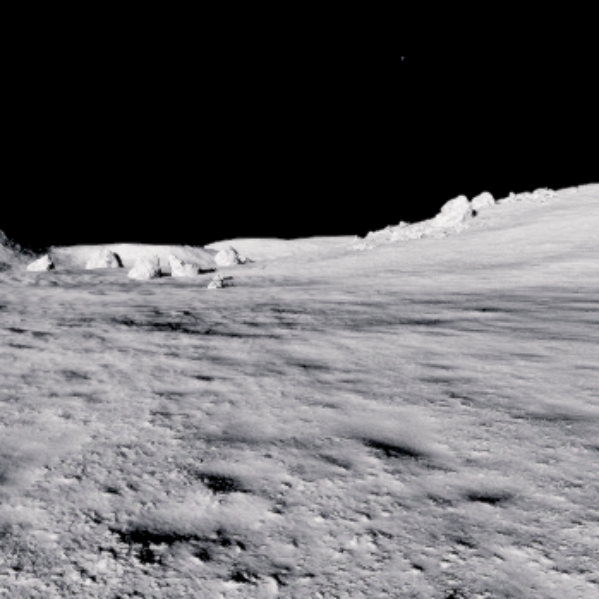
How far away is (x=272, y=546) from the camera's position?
4.05m

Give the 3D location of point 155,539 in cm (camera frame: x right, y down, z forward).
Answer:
(-108, 177, 410)

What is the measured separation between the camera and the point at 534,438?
6365 mm

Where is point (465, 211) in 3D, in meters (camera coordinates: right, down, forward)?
(15.75, -8.49, 53.84)

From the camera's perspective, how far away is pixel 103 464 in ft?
18.0

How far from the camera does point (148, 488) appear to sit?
4.96 m

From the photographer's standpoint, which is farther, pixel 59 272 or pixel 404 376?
pixel 59 272

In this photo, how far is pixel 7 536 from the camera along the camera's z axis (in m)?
4.11

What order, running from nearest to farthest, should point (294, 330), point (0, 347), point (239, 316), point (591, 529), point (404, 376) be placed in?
point (591, 529) < point (404, 376) < point (0, 347) < point (294, 330) < point (239, 316)

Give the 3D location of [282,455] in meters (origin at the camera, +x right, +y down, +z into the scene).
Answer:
(-0.20, 1.61, 5.78)

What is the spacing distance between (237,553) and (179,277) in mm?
45769

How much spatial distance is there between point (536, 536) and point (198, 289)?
31.4 metres

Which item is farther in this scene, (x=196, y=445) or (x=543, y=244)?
(x=543, y=244)

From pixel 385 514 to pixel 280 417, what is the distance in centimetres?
263

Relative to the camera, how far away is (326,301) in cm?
2275

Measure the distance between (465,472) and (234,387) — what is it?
13.4 feet

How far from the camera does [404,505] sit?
4.74m

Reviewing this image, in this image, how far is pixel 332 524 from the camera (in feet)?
14.4

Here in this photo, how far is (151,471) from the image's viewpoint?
5340 mm

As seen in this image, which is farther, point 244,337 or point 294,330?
point 294,330

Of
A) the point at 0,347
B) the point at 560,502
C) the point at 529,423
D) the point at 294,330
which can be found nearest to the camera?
the point at 560,502

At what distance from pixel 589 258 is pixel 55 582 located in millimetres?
34221

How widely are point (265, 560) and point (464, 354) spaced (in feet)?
25.9
